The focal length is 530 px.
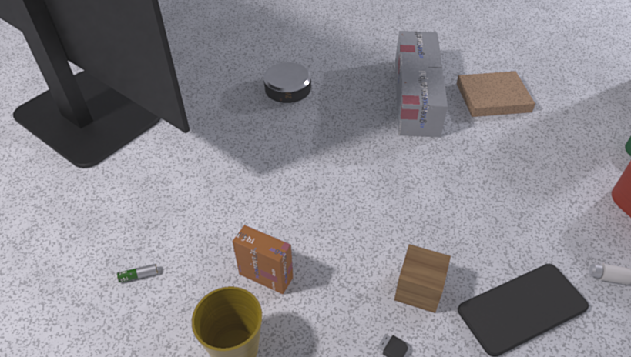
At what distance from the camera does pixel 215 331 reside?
63.8 cm

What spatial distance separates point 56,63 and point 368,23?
2.026 ft

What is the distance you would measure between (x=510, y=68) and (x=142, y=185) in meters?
0.707

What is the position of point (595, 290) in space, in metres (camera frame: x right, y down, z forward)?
(0.369, 0.148, 0.696)

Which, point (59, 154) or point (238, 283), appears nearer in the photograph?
point (238, 283)

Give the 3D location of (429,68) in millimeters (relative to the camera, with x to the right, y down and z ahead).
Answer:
(195, -189, 907)

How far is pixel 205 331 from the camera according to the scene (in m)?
0.613

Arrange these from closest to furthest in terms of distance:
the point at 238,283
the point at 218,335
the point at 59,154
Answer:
the point at 218,335 < the point at 238,283 < the point at 59,154

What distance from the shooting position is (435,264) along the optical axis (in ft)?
2.169

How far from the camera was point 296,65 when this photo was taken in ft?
3.176

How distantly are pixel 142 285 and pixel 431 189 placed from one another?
441 millimetres

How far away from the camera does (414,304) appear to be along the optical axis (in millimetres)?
677

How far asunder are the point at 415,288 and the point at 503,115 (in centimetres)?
42.3

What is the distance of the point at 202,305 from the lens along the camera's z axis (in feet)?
1.963

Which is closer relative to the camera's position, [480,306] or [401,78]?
[480,306]

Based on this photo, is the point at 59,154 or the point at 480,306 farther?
the point at 59,154

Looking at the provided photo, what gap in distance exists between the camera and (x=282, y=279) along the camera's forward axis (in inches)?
26.37

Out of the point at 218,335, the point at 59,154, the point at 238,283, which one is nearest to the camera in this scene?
the point at 218,335

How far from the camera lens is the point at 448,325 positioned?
665mm

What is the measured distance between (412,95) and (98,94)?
0.556 metres

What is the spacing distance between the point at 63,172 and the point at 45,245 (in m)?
0.139

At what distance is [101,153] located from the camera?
0.855 metres

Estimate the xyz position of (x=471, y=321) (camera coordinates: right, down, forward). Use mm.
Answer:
(195, 178, 659)
